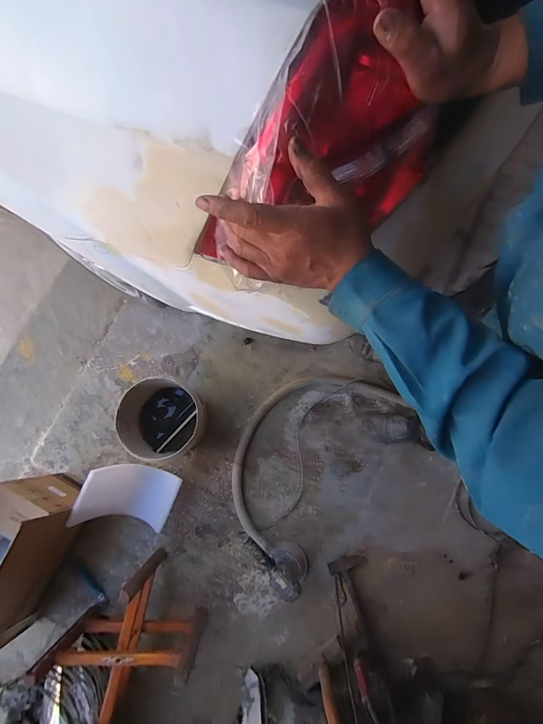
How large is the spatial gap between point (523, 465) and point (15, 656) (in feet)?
5.269

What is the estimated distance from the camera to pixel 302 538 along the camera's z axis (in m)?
1.218

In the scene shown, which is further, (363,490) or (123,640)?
(363,490)

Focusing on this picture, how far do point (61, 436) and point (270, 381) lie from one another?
82.4 cm

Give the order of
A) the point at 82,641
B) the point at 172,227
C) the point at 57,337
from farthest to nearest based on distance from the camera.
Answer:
the point at 57,337
the point at 82,641
the point at 172,227

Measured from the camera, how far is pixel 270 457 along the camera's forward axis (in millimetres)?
1283

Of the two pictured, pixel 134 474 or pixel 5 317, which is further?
pixel 5 317

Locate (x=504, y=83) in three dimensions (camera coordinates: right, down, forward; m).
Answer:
(0.238, -0.285, 0.348)

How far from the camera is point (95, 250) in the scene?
0.778 meters

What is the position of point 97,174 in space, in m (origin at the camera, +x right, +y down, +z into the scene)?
(-0.256, -0.275, 0.500)

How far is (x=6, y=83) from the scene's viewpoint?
1.462ft

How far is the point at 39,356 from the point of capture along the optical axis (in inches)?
53.18

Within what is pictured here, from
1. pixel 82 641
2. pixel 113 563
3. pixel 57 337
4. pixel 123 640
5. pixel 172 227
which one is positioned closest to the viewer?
pixel 172 227

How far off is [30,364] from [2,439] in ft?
0.974

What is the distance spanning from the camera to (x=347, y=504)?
4.121ft

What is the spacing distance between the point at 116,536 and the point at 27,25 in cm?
133.6

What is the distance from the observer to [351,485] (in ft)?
4.151

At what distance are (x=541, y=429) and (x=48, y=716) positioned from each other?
148.1cm

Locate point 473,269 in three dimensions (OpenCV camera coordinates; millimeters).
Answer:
(843, -387, 1418)

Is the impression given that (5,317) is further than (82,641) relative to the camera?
Yes

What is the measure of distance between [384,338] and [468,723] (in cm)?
146.3

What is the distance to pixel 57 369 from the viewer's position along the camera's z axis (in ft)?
4.397

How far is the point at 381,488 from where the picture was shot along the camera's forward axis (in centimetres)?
126.9
